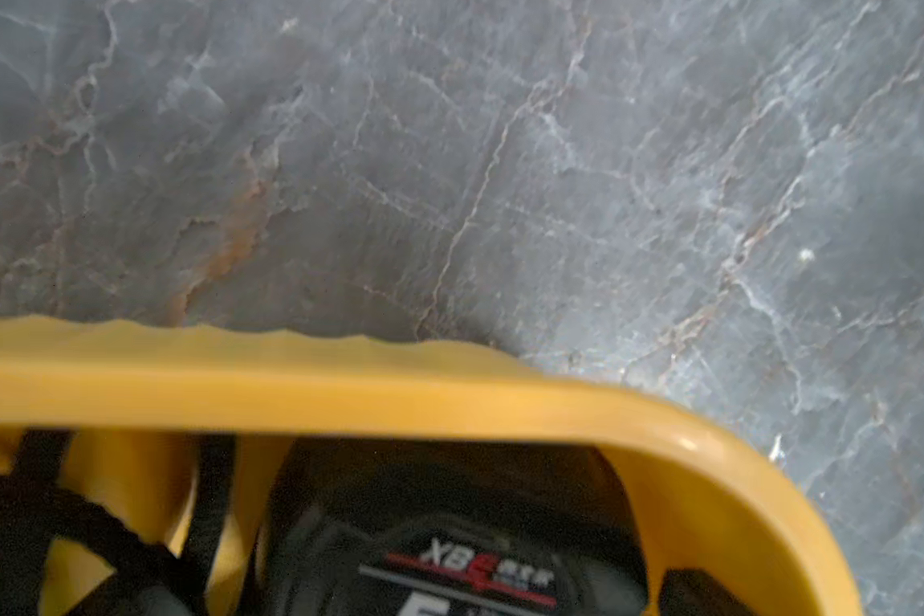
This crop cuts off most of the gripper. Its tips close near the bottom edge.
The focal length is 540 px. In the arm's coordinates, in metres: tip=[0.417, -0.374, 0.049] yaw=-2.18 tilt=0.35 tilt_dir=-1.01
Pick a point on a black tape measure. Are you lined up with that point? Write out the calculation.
Black tape measure: pixel (445, 601)
Spot straight below the gripper: (392, 609)
Error right in the picture ~ 0.006 m
Error up in the picture ~ 0.010 m
Picture right, in the arm's axes = (cos(yaw), sin(yaw)) = (cos(-2.18), sin(-2.18)) = (-0.572, -0.820)
Picture up, in the arm's axes = (-sin(yaw), cos(yaw)) = (0.820, -0.572)
Move = error right * picture right + error up * picture up = 0.006 * (-0.572, -0.820) + 0.010 * (0.820, -0.572) = (0.005, -0.011) m
Target = tip + move = (0.417, -0.374) + (0.005, -0.011) = (0.422, -0.385) m
Length of the move = sqrt(0.005**2 + (-0.011)**2) = 0.012 m
Lined up (within 0.02 m)? 0.012 < 0.02, so yes
